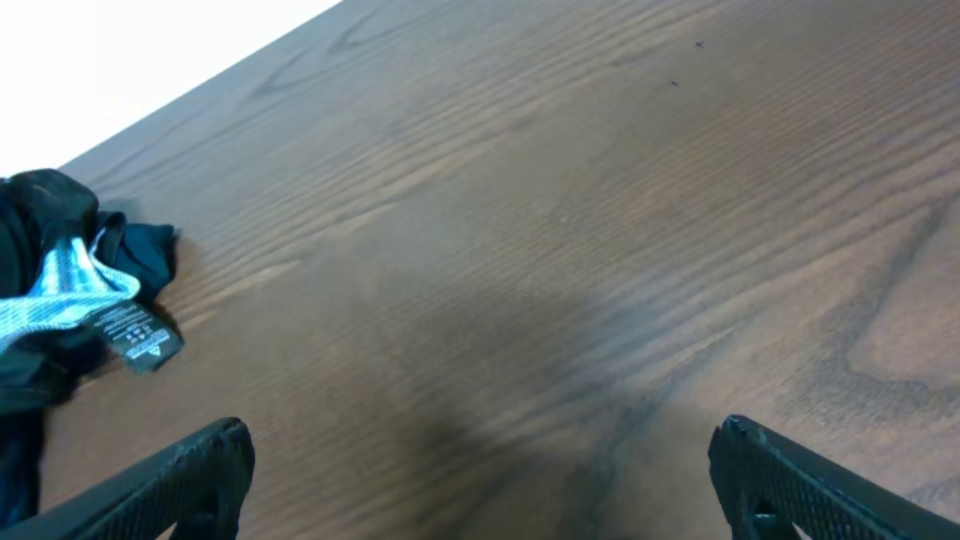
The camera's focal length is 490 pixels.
Only counting the approach direction, the label is forward of the fingertip plane by 0.17 metres.
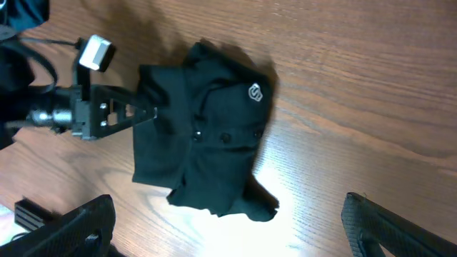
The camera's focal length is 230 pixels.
Only counting the approach direction, the dark cloth seen at [196, 145] is forward of the fingertip plane by 0.20 metres.
